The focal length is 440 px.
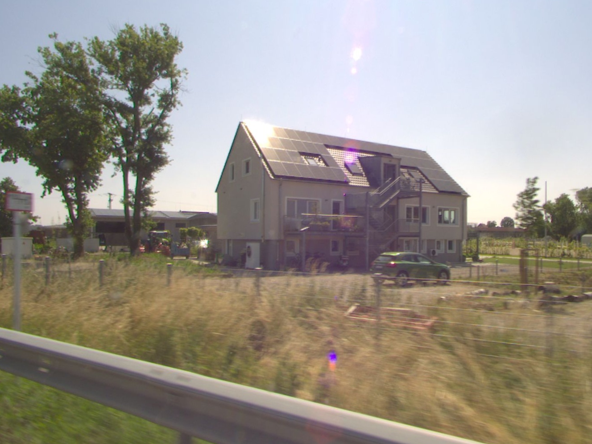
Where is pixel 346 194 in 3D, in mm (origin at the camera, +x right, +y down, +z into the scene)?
(3811, -1975, 32152)

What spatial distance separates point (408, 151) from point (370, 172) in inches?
331

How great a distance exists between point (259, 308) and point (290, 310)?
753 millimetres

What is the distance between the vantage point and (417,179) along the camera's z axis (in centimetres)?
3245

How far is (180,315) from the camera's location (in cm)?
766

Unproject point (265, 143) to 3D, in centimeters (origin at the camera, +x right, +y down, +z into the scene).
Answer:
(-217, -548, 3228)

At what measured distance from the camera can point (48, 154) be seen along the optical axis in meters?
36.5

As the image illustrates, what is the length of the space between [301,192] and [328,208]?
2.40 meters

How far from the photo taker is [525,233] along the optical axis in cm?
1522

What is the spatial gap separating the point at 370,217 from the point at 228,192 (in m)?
11.8

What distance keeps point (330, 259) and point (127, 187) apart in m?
17.3

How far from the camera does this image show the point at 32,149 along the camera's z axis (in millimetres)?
36060

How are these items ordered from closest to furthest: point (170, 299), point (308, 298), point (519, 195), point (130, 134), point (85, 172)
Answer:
point (170, 299) < point (308, 298) < point (519, 195) < point (130, 134) < point (85, 172)

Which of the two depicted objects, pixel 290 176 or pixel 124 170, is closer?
pixel 290 176

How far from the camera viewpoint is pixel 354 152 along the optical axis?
37143 mm

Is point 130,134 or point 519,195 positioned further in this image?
point 130,134

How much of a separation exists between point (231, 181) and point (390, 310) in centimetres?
2863

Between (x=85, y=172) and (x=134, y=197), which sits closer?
(x=134, y=197)

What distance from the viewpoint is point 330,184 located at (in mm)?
31152

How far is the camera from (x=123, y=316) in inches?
317

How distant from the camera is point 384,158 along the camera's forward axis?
33.9 metres

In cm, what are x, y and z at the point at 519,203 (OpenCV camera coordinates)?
(833, -68, 1567)

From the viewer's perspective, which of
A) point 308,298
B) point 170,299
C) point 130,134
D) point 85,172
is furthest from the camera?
point 85,172
